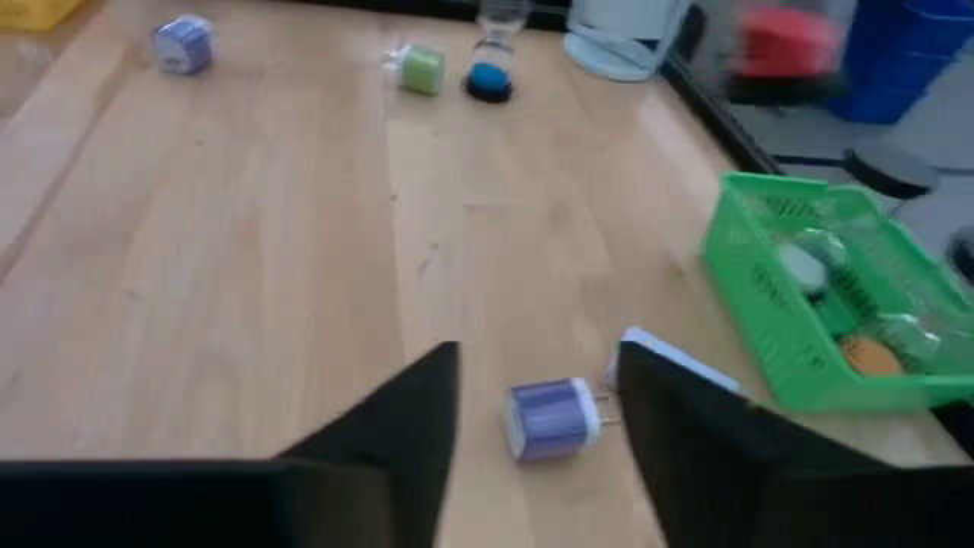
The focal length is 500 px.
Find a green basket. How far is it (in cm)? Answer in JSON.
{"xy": [769, 206], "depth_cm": 31.9}
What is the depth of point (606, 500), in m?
0.22
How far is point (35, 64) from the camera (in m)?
0.35
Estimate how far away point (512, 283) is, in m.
0.29
